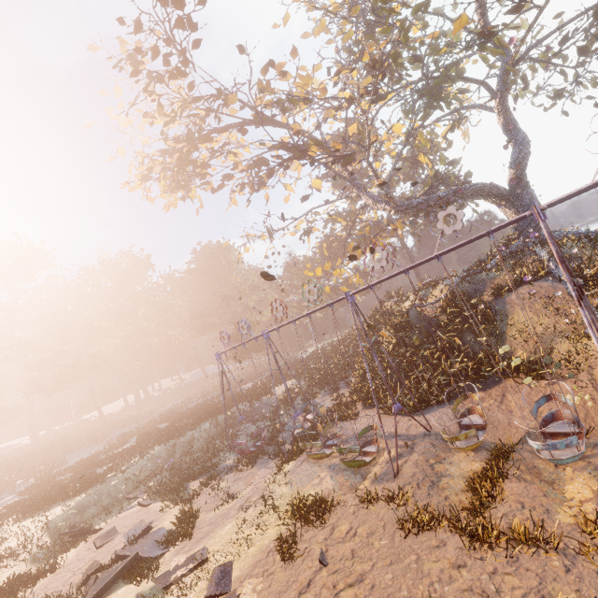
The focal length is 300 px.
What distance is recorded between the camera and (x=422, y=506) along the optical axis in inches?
321

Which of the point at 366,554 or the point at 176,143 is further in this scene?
the point at 176,143

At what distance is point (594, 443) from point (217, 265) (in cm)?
5596

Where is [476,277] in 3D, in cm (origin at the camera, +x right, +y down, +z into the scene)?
(1076, -127, 1808)

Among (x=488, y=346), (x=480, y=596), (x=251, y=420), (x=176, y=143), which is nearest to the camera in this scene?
(x=480, y=596)

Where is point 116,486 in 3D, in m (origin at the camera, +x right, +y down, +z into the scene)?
(-11.56, 11.86, 18.92)

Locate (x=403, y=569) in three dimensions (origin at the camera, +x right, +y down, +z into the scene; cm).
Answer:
(225, 583, 645)

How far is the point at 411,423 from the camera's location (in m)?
13.1

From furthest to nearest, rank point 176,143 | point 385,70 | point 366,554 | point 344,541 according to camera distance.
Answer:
1. point 176,143
2. point 385,70
3. point 344,541
4. point 366,554

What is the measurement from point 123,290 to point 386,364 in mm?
64591

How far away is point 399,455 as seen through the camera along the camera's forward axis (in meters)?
11.5

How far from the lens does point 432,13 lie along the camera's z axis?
20203mm

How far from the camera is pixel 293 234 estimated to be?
29812 mm

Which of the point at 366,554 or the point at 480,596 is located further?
the point at 366,554

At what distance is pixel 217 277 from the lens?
59438mm

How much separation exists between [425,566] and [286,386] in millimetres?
9755

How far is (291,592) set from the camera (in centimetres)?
699

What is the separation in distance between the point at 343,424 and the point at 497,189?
17.9m

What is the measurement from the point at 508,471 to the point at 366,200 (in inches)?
727

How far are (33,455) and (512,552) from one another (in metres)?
61.6

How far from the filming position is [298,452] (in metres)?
14.6

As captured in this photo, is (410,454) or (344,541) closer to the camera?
(344,541)

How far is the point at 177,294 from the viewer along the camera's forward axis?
7600 centimetres
